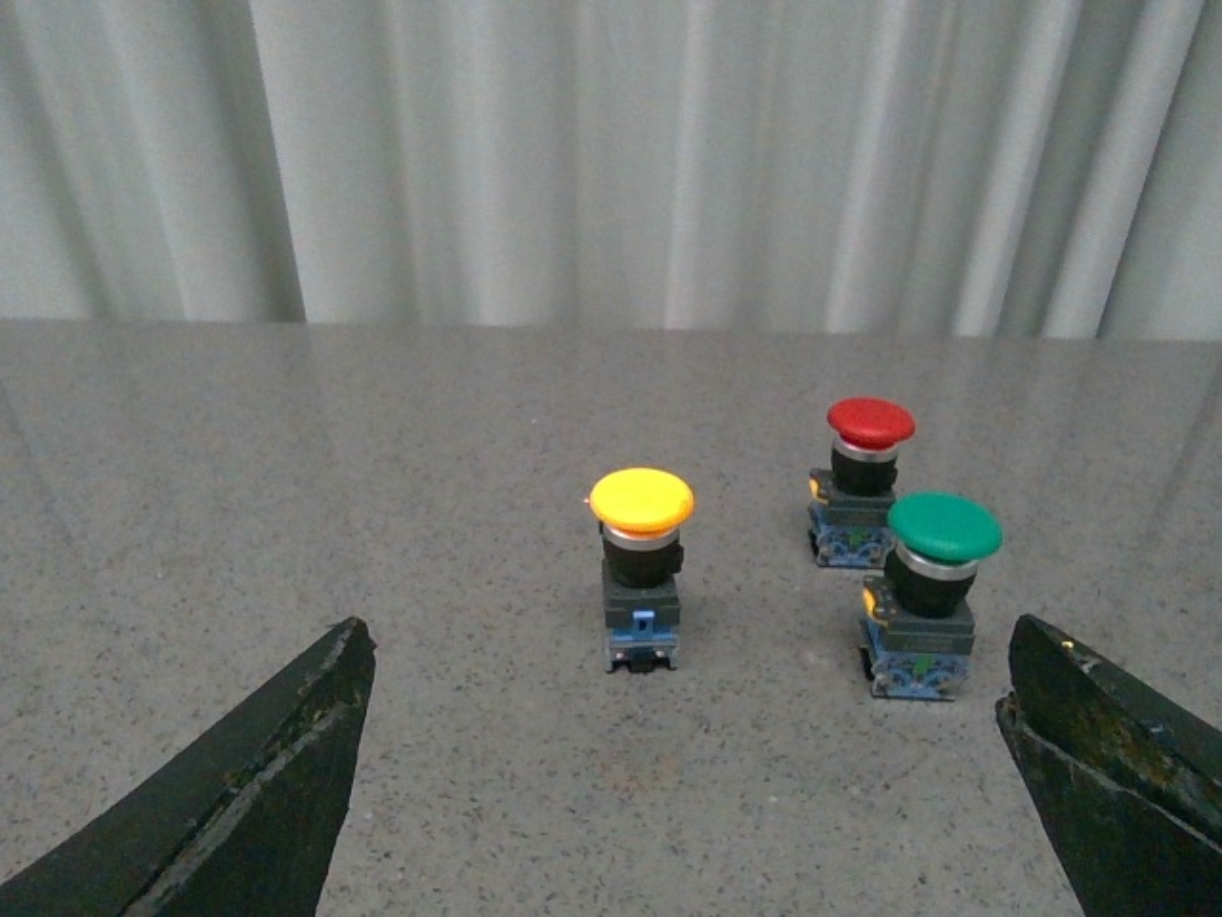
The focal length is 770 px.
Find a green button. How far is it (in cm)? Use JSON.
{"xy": [944, 526], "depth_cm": 26.1}
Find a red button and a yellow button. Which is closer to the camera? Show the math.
Red button: at (867, 421), depth ≈ 34.1 cm
Yellow button: at (638, 501), depth ≈ 28.5 cm
Comparison: 28.5 < 34.1
Closer: yellow button
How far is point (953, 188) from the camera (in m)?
0.63
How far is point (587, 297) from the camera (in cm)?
68.9
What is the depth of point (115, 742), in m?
0.27
